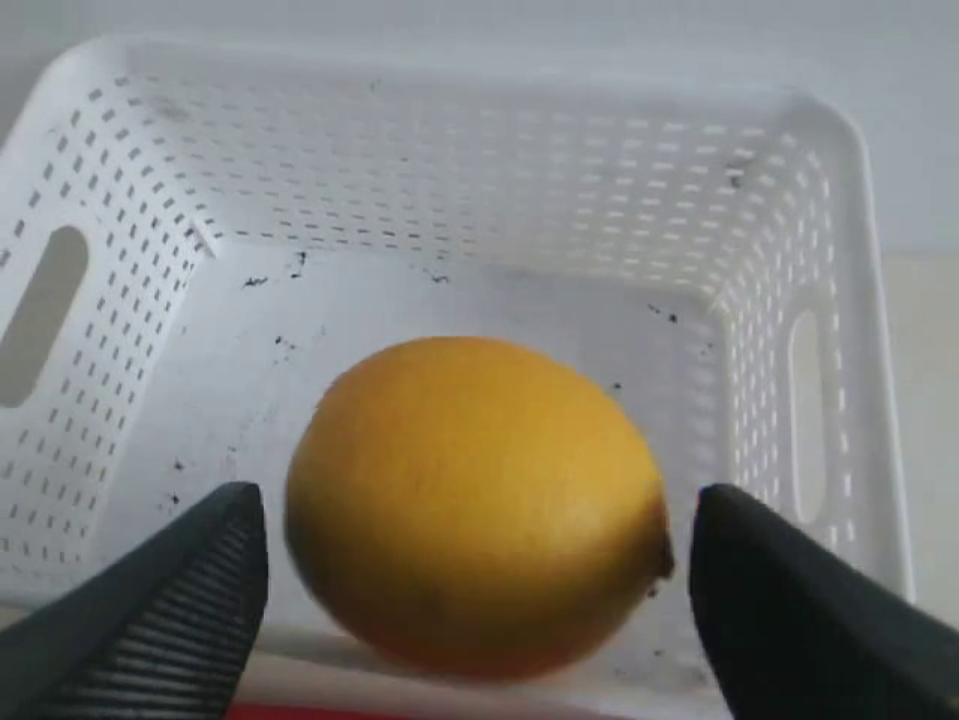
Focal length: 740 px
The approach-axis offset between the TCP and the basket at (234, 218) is 17 centimeters.
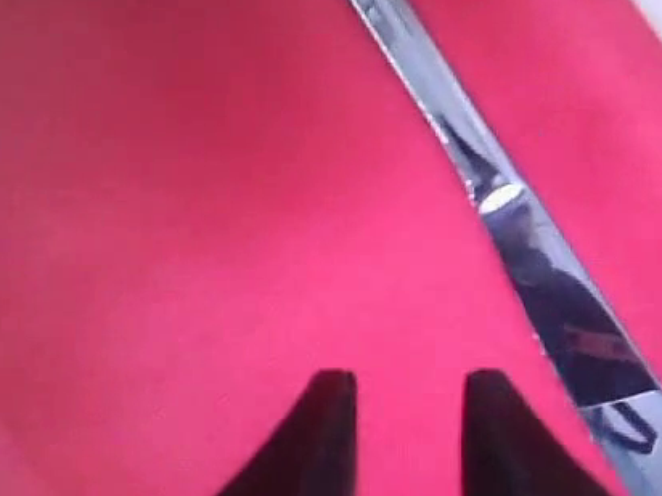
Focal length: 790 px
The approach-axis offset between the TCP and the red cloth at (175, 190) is 5 centimeters.
